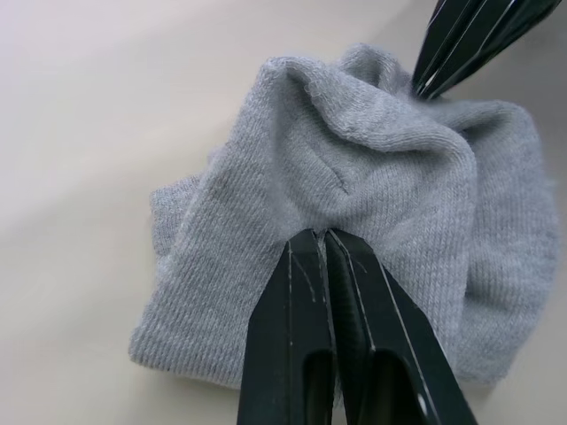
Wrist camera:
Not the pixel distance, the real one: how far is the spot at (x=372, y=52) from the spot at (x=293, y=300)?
roughly 3.8 in
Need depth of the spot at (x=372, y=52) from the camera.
Looks like 4.8 in.
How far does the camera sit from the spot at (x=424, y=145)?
Roughly 3.7 in.
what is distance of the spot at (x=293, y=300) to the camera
It's 2.5 in away.
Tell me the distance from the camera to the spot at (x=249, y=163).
It's about 3.5 in away.
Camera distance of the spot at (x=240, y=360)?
Somewhere near 3.1 in.
